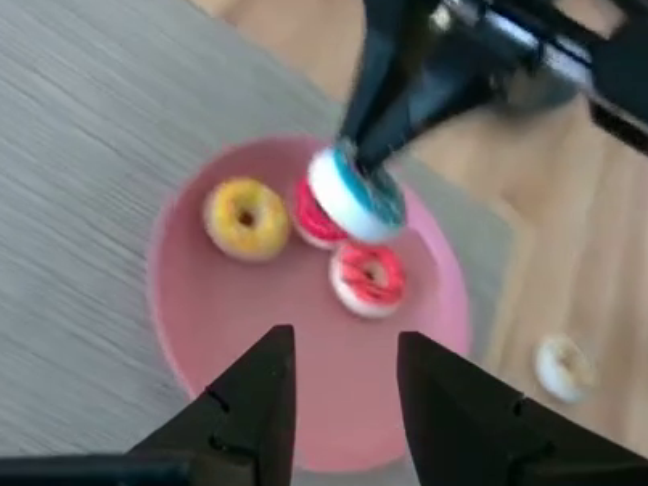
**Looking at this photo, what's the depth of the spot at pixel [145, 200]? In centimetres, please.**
Around 28.8 cm.

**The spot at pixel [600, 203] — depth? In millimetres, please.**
Around 428 mm.

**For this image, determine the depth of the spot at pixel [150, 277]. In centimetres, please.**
Around 25.4 cm.

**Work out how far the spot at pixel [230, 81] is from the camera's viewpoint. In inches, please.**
Around 13.2 in.

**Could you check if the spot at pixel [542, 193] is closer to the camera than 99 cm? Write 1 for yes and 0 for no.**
1

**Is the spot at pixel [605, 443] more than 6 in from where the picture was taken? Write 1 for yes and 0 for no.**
0

